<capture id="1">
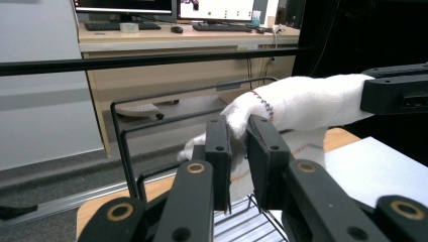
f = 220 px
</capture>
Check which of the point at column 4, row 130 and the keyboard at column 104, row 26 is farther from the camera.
The keyboard at column 104, row 26.

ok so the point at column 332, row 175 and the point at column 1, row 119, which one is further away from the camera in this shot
The point at column 1, row 119.

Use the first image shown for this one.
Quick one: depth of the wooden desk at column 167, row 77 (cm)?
Approx. 140.5 centimetres.

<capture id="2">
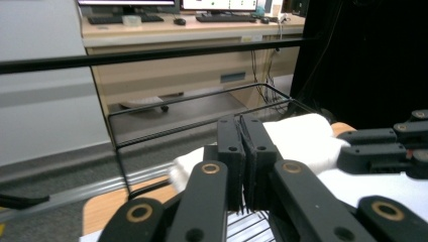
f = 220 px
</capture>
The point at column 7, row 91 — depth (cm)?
Approx. 104.2 centimetres.

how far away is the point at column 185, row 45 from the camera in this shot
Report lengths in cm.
Approx. 132.6 centimetres.

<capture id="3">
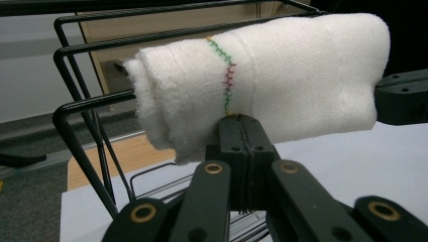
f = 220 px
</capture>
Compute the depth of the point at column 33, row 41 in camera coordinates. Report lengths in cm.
Approx. 101.2 centimetres.

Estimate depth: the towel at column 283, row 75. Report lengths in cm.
Approx. 11.2 centimetres.

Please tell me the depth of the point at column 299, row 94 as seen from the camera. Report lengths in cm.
Approx. 11.7 centimetres.

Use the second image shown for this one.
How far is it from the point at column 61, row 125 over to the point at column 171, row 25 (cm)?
Approx. 86.1 centimetres.

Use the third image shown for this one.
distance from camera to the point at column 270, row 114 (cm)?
Approx. 10.5 centimetres.

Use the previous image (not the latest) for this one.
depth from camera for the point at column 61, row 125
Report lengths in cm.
Approx. 122.9 centimetres.

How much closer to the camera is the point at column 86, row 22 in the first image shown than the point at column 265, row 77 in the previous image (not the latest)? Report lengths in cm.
46.1 centimetres.

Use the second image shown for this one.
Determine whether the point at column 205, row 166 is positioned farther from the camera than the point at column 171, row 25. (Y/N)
N.

